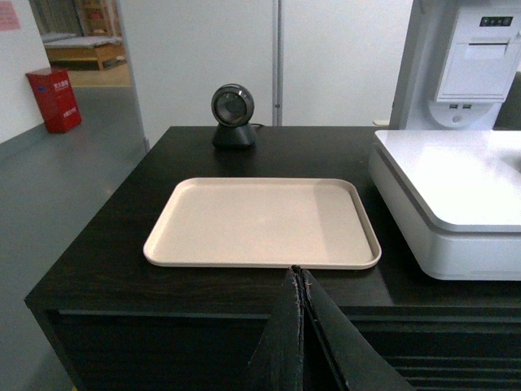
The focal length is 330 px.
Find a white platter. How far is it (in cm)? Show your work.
Location: (216, 221)
Opposite edges: (157, 221), (370, 224)
Span in pixels = √((370 − 157)² + (224 − 221)²) = 213 px
Real span ≈ 30.4 cm
Distance from the camera = focal length × real span / span in pixels = 330 × 30.4 / 213 = 47.1 cm
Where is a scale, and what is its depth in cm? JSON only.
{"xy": [451, 235], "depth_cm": 34.0}
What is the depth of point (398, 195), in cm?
43.9
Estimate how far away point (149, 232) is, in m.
0.47
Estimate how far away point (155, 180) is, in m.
0.61
